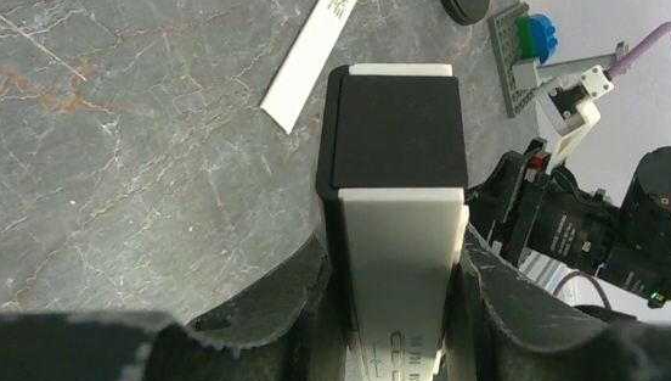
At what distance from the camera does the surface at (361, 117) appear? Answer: 8.6 cm.
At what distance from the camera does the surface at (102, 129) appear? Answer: 26.5 cm.
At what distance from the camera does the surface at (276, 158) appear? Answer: 34.9 cm.
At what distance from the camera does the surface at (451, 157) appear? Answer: 8.0 cm.
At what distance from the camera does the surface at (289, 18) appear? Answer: 35.9 cm.
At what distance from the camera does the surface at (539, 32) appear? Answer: 63.4 cm.
